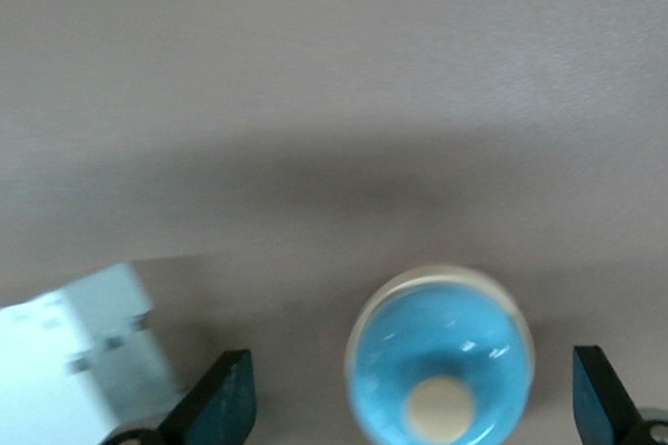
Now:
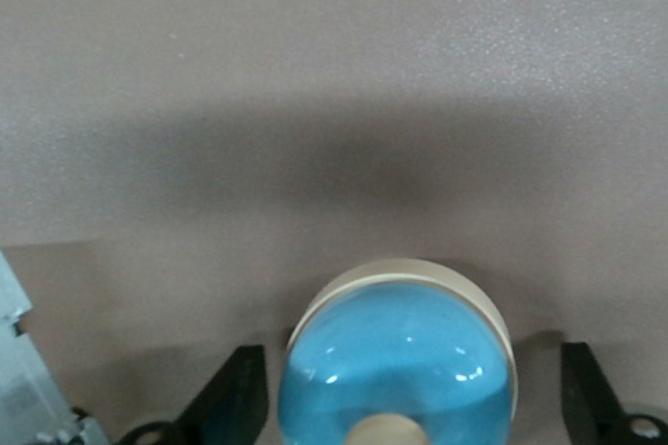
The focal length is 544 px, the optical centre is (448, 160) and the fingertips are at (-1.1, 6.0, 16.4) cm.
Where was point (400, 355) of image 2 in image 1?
[444, 337]
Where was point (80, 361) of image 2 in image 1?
[191, 349]
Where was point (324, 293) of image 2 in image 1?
[380, 293]
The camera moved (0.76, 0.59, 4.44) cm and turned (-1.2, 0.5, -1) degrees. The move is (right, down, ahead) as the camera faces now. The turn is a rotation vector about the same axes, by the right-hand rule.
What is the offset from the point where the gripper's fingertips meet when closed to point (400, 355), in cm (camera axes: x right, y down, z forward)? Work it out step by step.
Same point in image 1: (444, 337)
Lens distortion: small
Without the rotation = (444, 337) rotated by (1.2, -0.5, 1) degrees = (436, 324)
Parallax in x = 436 - 400 = 36 px
Pixels from centre = 436 - 448 = -12 px
Depth = (focal length * move right - pixels from centre * move ahead) / parallax = (544 * 0.76 - (-12) * 4.44) / 36 = (413.44 - (-53.28)) / 36 = 466.72 / 36 = 13.0 cm
Right of the camera = (x - centre x) * depth / focal length = (400 - 448) * 13.0 / 544 = -1.1 cm
Down from the camera = (y - centre y) * depth / focal length = (355 - 160) * 13.0 / 544 = 4.7 cm
From the fingertips = (right, down, depth) - fingertips = (-1.1, 4.7, 13.0) - (-1.1, 6.0, 16.4) = (0.0, -1.3, -3.4) cm
Would closing now pinch that exact spot? maybe
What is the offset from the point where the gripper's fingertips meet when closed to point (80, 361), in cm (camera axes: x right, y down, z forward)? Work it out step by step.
Same point in image 1: (191, 349)
Lens distortion: small
Without the rotation = (191, 349) rotated by (1.2, -0.5, 1) degrees = (184, 333)
Parallax in x = 184 - 80 = 104 px
Pixels from centre = 184 - 448 = -264 px
Depth = (focal length * move right - pixels from centre * move ahead) / parallax = (544 * 0.76 - (-264) * 4.44) / 104 = (413.44 - (-1172.16)) / 104 = 1585.6 / 104 = 15.2 cm
Right of the camera = (x - centre x) * depth / focal length = (80 - 448) * 15.2 / 544 = -10.3 cm
Down from the camera = (y - centre y) * depth / focal length = (361 - 160) * 15.2 / 544 = 5.6 cm
From the fingertips = (right, down, depth) - fingertips = (-10.3, 5.6, 15.2) - (-1.1, 6.0, 16.4) = (-9.2, -0.4, -1.2) cm
Would closing now pinch that exact spot? no
